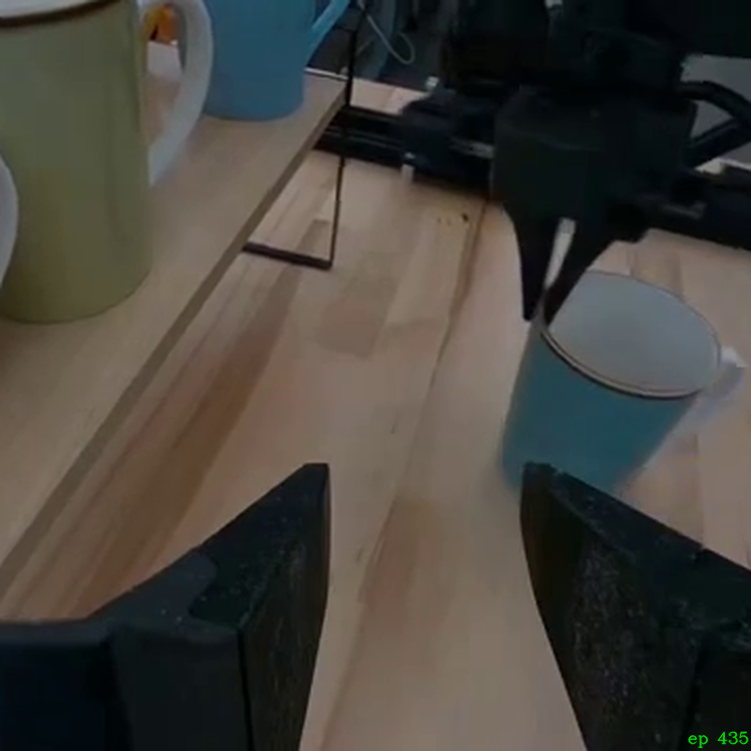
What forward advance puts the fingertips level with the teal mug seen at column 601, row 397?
20.8 centimetres
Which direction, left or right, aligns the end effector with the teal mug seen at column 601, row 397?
right
